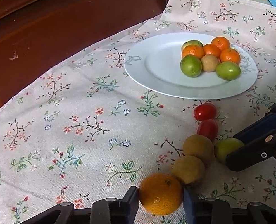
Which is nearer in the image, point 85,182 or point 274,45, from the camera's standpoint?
point 85,182

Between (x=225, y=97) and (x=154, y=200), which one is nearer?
(x=154, y=200)

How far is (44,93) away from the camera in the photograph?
304 mm

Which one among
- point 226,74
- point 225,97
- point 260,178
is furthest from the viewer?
point 226,74

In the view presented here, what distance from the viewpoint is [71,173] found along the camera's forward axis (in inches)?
7.77

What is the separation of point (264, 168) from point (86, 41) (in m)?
0.352

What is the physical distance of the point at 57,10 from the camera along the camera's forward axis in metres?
0.295

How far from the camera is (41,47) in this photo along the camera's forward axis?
1.008ft

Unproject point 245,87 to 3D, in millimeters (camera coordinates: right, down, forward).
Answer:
(138, -36, 247)

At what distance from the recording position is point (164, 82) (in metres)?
0.273

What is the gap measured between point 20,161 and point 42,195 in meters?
0.063

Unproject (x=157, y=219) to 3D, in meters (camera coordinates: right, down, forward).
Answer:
(0.014, 0.086, 0.152)

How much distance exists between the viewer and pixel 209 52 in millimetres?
298

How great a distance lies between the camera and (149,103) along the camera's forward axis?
0.856ft

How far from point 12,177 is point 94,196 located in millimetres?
108

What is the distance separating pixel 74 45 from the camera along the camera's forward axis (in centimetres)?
35.6

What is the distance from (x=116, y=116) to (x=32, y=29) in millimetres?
201
